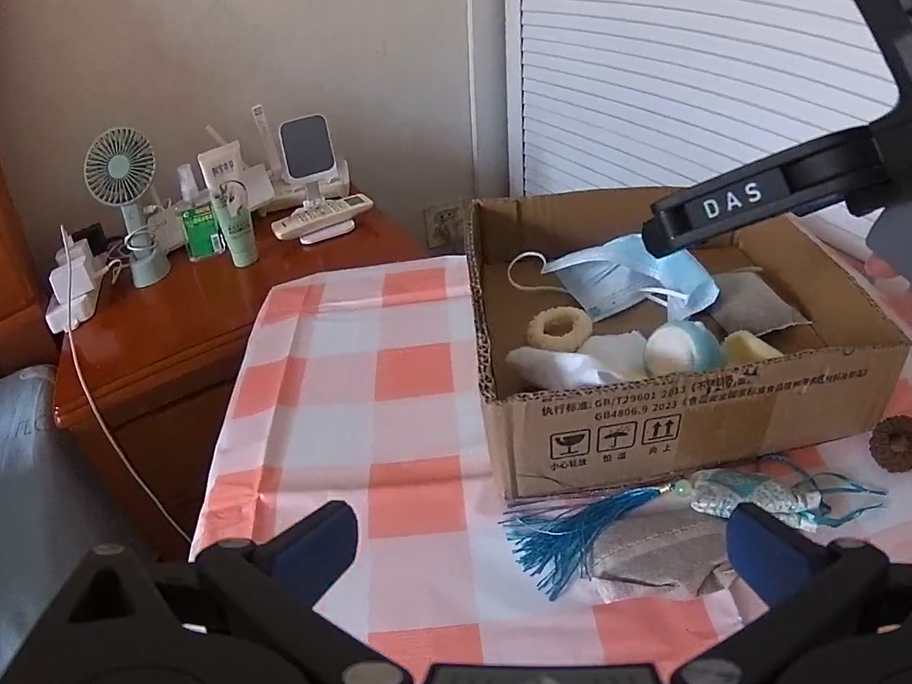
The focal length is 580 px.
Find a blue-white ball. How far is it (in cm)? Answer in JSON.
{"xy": [684, 347], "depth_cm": 32.7}
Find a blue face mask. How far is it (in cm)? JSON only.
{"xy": [626, 277], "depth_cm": 42.7}
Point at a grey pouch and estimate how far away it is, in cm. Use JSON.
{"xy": [657, 559], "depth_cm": 26.1}
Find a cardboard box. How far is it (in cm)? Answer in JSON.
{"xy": [704, 424], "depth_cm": 29.9}
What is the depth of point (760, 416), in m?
0.30
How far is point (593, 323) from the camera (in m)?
0.42
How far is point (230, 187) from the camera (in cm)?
58.8
